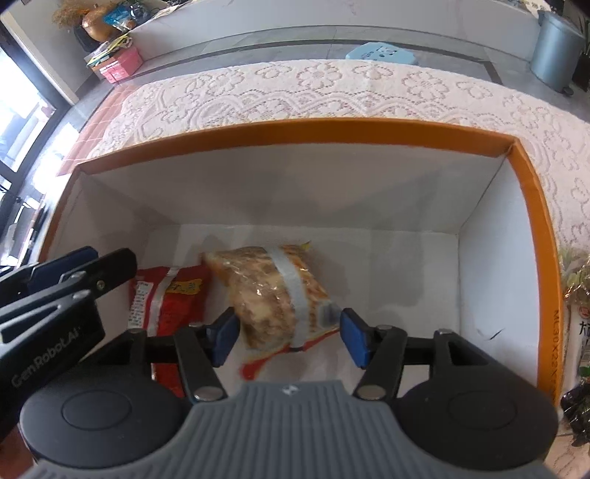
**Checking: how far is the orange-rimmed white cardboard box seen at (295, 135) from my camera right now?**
12.8 centimetres.

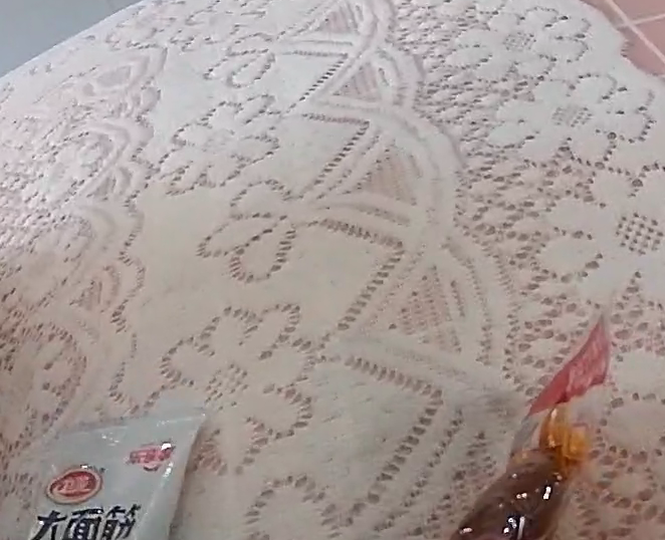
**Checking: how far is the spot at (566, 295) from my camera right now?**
21.9 centimetres.

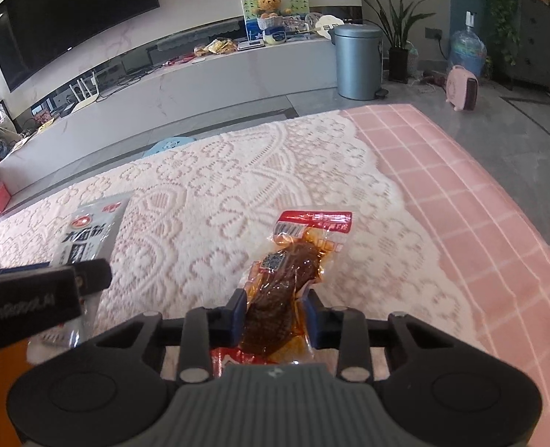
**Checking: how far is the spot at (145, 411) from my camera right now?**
4.1 centimetres.

